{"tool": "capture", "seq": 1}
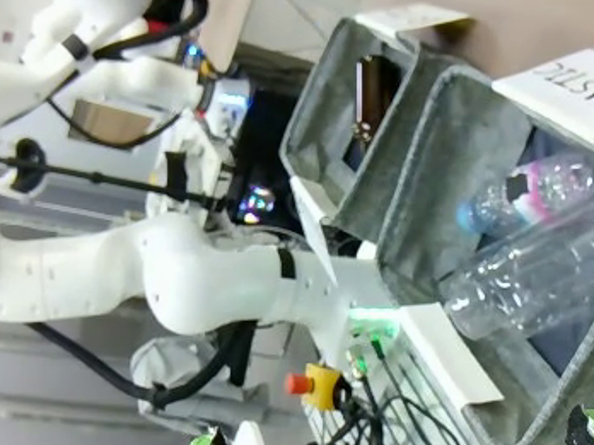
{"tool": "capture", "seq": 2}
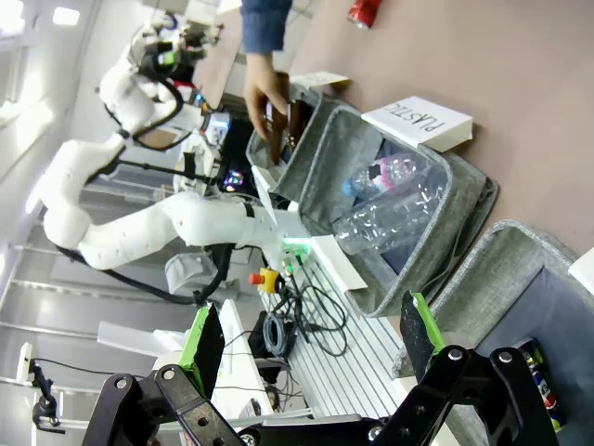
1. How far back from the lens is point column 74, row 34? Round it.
3.1 m
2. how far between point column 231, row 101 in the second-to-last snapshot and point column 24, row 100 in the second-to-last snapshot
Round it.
1.2 m
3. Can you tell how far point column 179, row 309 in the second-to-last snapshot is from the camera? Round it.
0.8 m
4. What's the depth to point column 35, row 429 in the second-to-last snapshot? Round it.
3.3 m
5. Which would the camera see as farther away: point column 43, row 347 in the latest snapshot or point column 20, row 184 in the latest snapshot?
point column 20, row 184 in the latest snapshot
